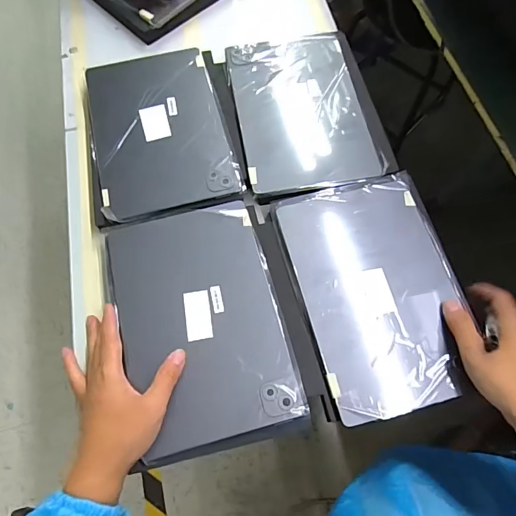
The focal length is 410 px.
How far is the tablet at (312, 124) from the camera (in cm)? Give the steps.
Endpoints: (296, 40), (326, 188)
Physical size ≈ 20.8 cm
Size in pixels = √((326 - 296)² + (188 - 40)²) = 151 px
Distance = focal length × physical size / size in pixels = 410 × 20.8 / 151 = 56.5 cm
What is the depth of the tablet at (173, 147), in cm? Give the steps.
Endpoints: (137, 58), (171, 209)
Physical size ≈ 20.6 cm
Size in pixels = √((171 - 137)² + (209 - 58)²) = 155 px
Distance = focal length × physical size / size in pixels = 410 × 20.6 / 155 = 54.5 cm
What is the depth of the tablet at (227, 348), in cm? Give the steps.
Endpoints: (170, 215), (229, 447)
Physical size ≈ 26.0 cm
Size in pixels = √((229 - 170)² + (447 - 215)²) = 239 px
Distance = focal length × physical size / size in pixels = 410 × 26.0 / 239 = 44.6 cm
